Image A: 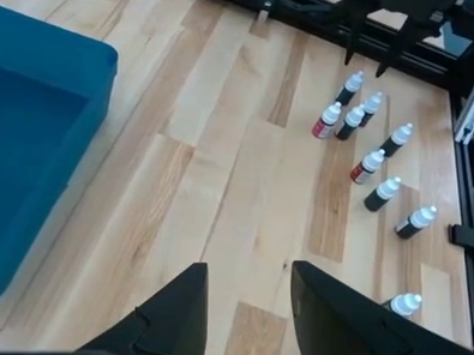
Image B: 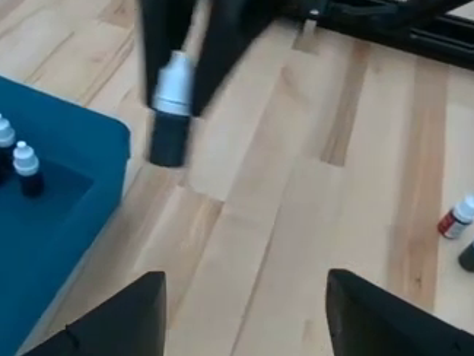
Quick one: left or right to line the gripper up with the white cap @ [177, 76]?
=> left
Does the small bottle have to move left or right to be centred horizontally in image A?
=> left
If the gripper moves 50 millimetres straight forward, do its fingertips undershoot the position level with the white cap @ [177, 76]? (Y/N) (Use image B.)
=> Y
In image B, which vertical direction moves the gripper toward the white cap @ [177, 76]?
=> up
